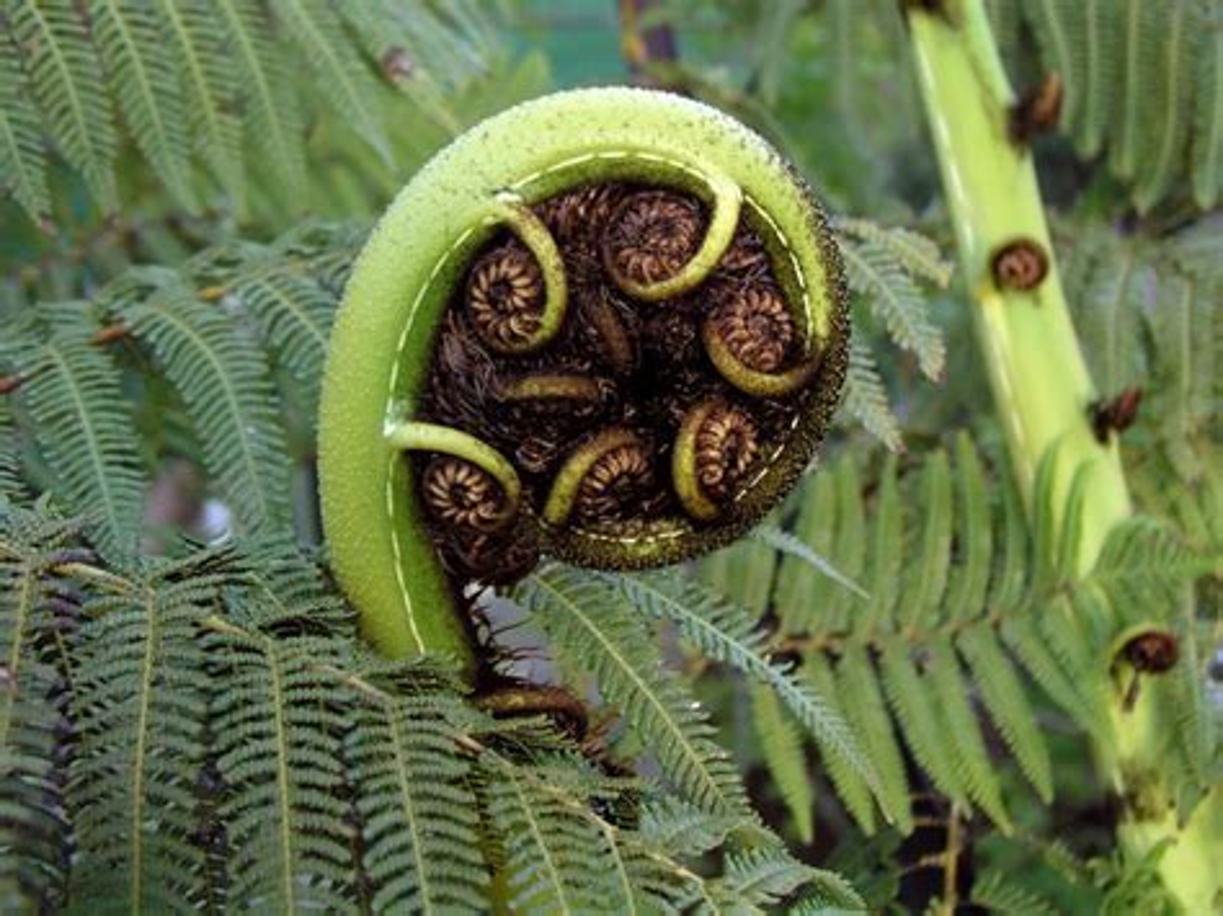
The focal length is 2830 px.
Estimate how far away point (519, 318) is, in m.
0.464
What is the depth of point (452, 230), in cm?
46.5
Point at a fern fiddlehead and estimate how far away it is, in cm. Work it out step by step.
Location: (574, 357)
Opposite edges: (336, 568), (785, 166)
Apparent size = √((785 - 336)² + (568 - 166)²) = 603 px
Physical size ≈ 10.0 cm
Distance from the camera = focal length · physical size / apparent size = 2830 · 10.0 / 603 = 46.9 cm
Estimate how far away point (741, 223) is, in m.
0.462
